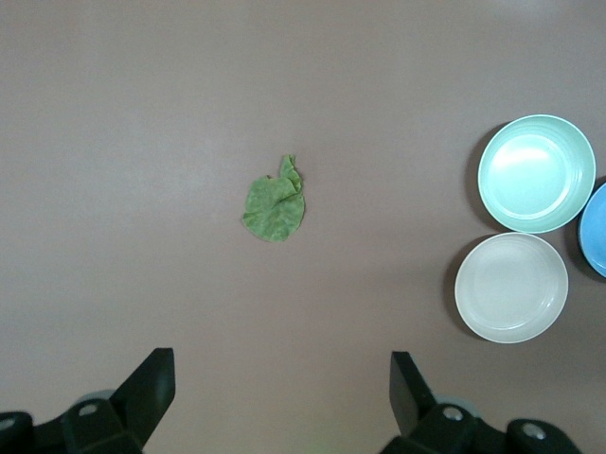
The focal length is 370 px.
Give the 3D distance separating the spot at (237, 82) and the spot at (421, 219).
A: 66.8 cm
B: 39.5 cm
B

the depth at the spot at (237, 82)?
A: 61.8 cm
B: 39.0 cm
A

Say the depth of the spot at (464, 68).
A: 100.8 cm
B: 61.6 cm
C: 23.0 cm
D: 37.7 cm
B

